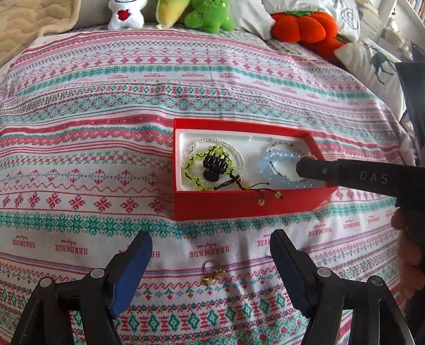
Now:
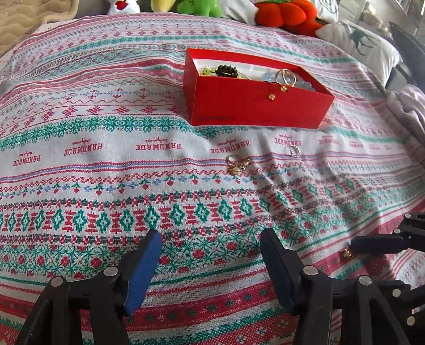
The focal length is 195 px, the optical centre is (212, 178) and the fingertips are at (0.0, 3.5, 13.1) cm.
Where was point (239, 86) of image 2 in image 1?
[223, 196]
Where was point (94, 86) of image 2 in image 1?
[76, 158]
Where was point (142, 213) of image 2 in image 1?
[126, 319]
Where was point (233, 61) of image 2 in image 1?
[228, 131]
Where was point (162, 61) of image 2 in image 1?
[151, 118]
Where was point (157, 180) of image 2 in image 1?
[137, 292]
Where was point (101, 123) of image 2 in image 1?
[83, 225]
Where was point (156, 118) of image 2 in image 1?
[136, 221]
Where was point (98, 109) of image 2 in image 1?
[80, 201]
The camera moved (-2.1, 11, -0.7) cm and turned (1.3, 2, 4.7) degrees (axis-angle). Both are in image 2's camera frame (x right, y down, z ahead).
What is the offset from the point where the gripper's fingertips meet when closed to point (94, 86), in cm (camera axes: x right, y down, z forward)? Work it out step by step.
Same point in image 1: (76, 158)
Lens distortion: too large to triangulate
Depth by eye: about 19.1 cm
Right of the camera: about -14.8 cm
Down from the camera: about -11.5 cm
From the fingertips = (right, down, depth) - fingertips = (-14.8, -11.5, 19.1) - (0.0, 3.5, 13.1) = (-14.8, -15.0, 6.0) cm
Between the fingers? no
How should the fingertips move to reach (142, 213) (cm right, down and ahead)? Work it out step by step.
Same point in image 1: (126, 319)
Lens distortion: too large to triangulate
Depth by eye: about 13.0 cm
Right of the camera: about -5.0 cm
Down from the camera: about 2.5 cm
From the fingertips = (right, down, depth) - fingertips = (-5.0, 2.5, 13.0) - (0.0, 3.5, 13.1) = (-5.0, -1.0, -0.1) cm
Between the fingers? maybe
